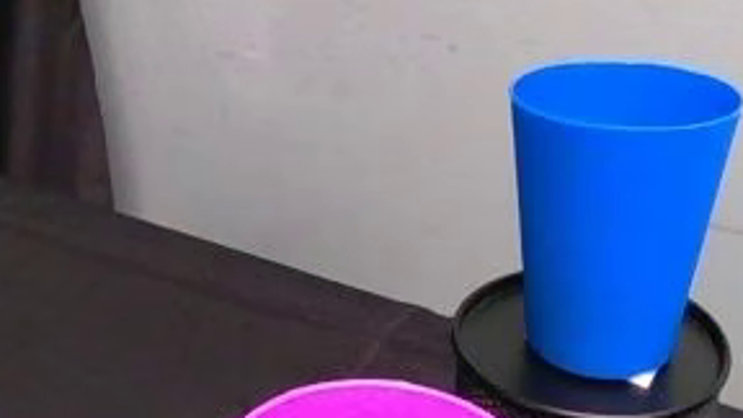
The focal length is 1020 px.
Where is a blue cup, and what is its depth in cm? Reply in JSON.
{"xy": [620, 140], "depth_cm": 26.0}
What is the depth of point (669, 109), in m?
0.309
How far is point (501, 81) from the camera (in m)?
0.753
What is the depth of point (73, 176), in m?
0.984
